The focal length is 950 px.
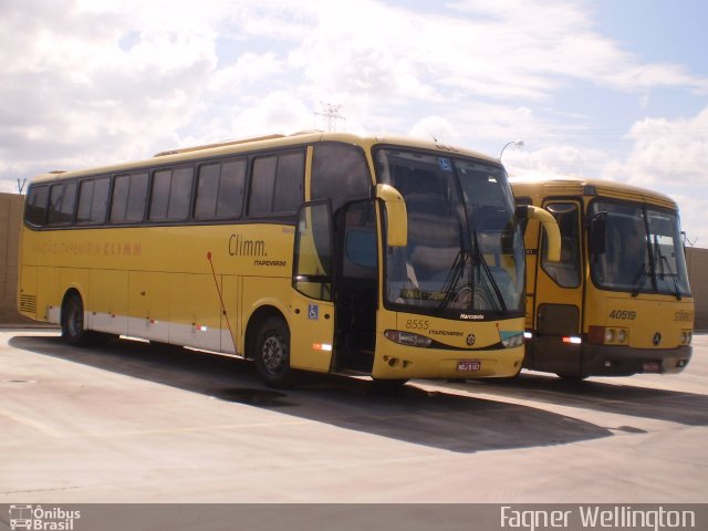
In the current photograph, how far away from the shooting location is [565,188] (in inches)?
587

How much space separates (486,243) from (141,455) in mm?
5691

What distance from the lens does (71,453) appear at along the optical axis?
8.51 metres

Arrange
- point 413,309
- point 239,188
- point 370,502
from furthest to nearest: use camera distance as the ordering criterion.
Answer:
1. point 239,188
2. point 413,309
3. point 370,502

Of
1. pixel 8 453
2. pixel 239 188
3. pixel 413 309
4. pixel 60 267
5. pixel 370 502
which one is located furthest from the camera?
pixel 60 267

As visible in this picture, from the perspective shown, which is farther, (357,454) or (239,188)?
(239,188)

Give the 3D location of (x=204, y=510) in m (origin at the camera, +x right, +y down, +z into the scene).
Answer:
(-1.04, 1.71, 6.65)

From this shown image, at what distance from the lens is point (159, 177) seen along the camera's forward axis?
16844mm

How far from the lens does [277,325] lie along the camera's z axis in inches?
530

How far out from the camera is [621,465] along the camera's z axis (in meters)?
9.05

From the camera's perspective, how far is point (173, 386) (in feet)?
45.2

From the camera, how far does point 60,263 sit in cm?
1984

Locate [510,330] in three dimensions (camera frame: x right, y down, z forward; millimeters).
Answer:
(2062, 852, 12570)

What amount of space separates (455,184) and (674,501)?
5.89 meters

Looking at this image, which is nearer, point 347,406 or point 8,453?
point 8,453

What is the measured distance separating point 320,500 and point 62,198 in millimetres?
14837

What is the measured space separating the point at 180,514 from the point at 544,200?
395 inches

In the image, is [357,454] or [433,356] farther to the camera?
[433,356]

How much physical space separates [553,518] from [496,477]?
4.54 ft

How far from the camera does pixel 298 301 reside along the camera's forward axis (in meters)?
12.9

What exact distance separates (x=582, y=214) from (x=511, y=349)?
3.11 m

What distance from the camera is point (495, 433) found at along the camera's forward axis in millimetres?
10680

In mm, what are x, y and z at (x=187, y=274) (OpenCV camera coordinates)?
(-2732, 154, 15664)
